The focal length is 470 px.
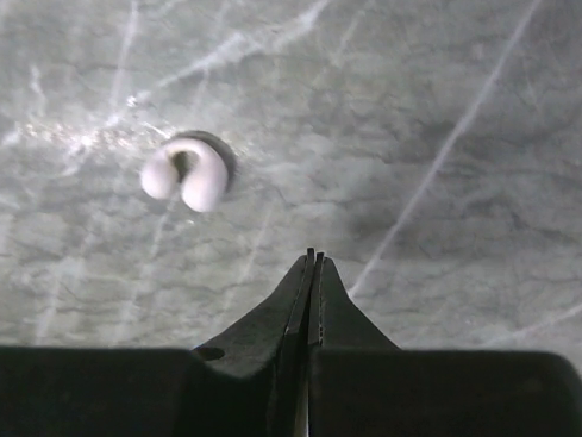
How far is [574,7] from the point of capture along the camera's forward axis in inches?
5.03

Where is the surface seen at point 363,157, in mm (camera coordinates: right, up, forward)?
(24, 20, 156)

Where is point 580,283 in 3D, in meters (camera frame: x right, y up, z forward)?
(0.110, -0.025, 0.169)

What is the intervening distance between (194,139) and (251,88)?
0.026m

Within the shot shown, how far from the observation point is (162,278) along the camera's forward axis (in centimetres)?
18.6

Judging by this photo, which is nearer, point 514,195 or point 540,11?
point 540,11

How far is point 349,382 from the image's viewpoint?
0.032 m

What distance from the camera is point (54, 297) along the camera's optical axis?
0.643 feet

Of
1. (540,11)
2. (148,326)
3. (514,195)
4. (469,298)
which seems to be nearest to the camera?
(540,11)

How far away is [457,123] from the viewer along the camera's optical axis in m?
0.147

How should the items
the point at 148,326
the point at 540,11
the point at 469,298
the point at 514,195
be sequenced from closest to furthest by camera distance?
the point at 540,11 → the point at 514,195 → the point at 469,298 → the point at 148,326

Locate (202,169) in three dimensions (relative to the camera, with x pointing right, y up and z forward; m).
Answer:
(-0.028, 0.016, 0.155)

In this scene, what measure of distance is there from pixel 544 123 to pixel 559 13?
3.3 centimetres

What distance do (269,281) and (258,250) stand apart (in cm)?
1.4

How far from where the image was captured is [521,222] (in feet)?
0.525

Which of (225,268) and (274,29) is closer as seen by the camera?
(274,29)

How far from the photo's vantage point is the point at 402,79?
142 millimetres

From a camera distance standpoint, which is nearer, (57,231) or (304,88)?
(304,88)

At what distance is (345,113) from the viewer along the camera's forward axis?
0.490 feet

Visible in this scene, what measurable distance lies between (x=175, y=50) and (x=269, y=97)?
32mm

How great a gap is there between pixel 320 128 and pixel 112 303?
111 millimetres

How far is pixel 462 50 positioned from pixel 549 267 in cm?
8.8

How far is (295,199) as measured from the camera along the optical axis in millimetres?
165
